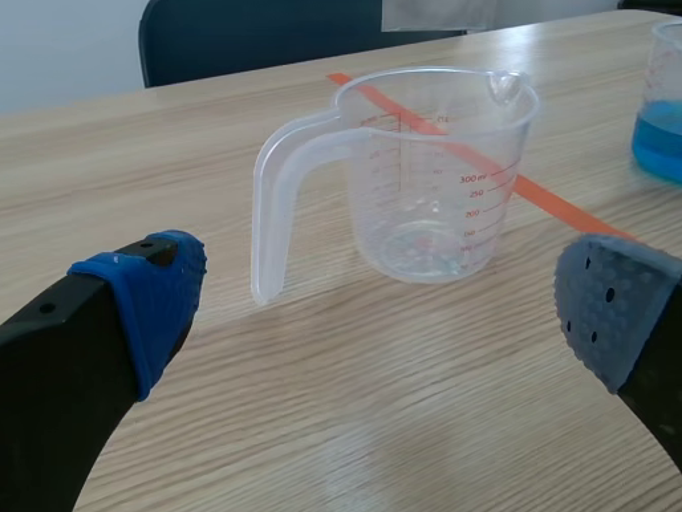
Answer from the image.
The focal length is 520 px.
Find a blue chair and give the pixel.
(262,21)
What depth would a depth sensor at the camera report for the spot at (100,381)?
Depth: 8.7 centimetres.
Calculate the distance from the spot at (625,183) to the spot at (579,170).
Estimated: 3.2 centimetres.
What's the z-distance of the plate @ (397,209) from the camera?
I can't spot any plate.
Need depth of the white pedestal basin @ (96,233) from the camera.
I don't see the white pedestal basin anywhere in the frame.
